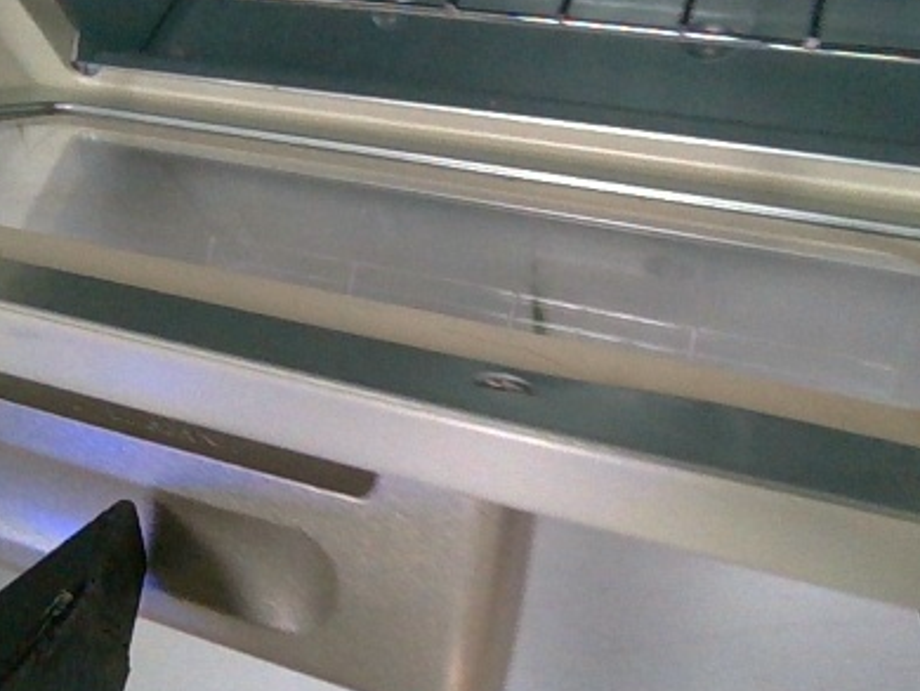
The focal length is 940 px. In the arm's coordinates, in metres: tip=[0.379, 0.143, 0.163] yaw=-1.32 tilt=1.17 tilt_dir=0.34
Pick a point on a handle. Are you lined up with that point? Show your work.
Handle: at (270, 543)
Spot straight below the gripper: (506, 526)
Offset right in the image ≈ -0.025 m
Offset up in the image ≈ -0.003 m
Image right, in the arm's axes = (cos(yaw), sin(yaw)) = (cos(-1.32), sin(-1.32)) = (0.248, -0.969)
Image up, in the arm's axes = (-sin(yaw), cos(yaw)) = (0.969, 0.248)
Move = offset right × image right + offset up × image up = -0.025 × (0.248, -0.969) + (-0.003) × (0.969, 0.248) = (-0.009, 0.023) m
New position = tip + move = (0.379, 0.143) + (-0.009, 0.023) = (0.370, 0.166) m
Distance to move = √((-0.009)² + 0.023²) = 0.025 m
Lined up (within 0.02 m)? 0.025 ≥ 0.02, so no
